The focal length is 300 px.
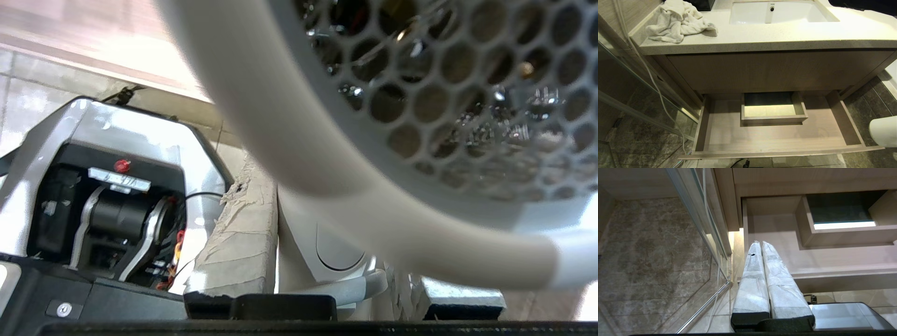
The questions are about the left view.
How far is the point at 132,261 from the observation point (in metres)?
0.713
